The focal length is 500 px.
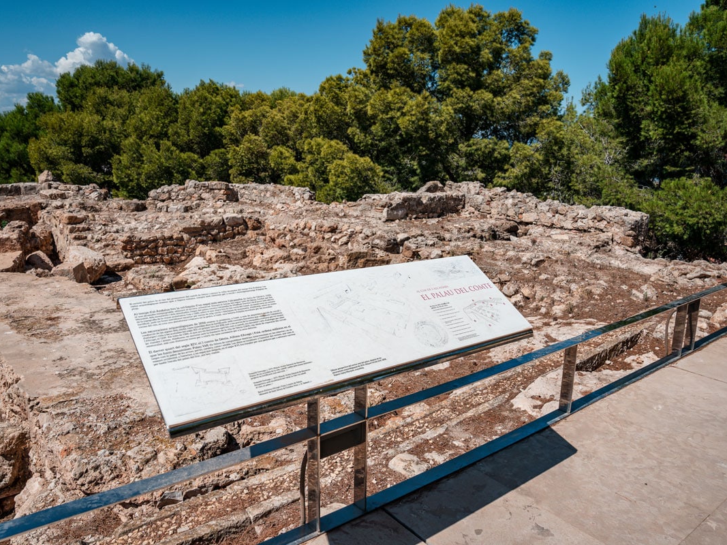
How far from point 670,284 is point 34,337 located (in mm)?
9805

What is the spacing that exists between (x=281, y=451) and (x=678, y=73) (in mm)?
15924

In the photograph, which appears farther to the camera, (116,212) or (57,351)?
(116,212)

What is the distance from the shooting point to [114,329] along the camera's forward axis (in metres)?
6.49

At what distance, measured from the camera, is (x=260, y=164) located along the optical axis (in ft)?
91.9

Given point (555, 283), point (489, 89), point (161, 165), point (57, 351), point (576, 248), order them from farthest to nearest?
point (161, 165), point (489, 89), point (576, 248), point (555, 283), point (57, 351)

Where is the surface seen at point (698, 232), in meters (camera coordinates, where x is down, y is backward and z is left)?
(-1.13, -14.36, -9.51)

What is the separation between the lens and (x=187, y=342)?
207cm

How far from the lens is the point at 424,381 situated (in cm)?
559

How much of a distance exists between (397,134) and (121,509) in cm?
2017

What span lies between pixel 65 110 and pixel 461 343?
139 ft

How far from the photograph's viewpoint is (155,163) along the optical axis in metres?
27.6

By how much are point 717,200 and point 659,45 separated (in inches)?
222

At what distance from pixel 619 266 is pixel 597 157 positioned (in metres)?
9.63

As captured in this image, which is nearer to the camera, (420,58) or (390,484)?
(390,484)

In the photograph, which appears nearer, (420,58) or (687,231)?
(687,231)

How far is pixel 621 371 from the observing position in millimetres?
5160

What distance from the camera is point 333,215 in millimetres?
14101

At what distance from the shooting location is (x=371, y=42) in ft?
79.1

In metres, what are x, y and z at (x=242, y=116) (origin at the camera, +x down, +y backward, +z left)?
(-9.27, -29.79, 7.23)

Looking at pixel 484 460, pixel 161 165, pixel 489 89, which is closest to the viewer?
pixel 484 460

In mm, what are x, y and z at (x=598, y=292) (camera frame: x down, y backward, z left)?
(335, -8393, -3912)

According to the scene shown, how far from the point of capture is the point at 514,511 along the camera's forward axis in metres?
2.51
